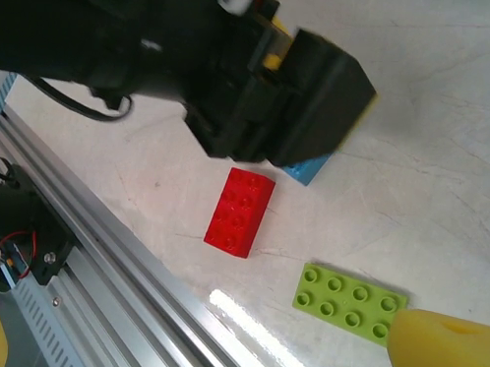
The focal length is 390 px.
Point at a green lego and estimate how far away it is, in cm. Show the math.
Location: (350, 299)
Opposite edges: (337, 326), (358, 278)
Size in the image = √((358 − 337)² + (326 − 278)²) = 52 px
Actual size ≈ 3.2 cm
Distance = focal length × actual size ÷ size in the image = 390 × 3.2 ÷ 52 = 24.0 cm
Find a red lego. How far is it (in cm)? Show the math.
Location: (240, 211)
Opposite edges: (224, 251), (254, 173)
Size in the image = √((254 − 224)² + (251 − 173)²) = 84 px
Actual size ≈ 6.3 cm
Distance = focal length × actual size ÷ size in the image = 390 × 6.3 ÷ 84 = 29.2 cm
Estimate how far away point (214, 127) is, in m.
0.174
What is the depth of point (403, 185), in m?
0.246
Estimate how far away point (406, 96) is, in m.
0.259
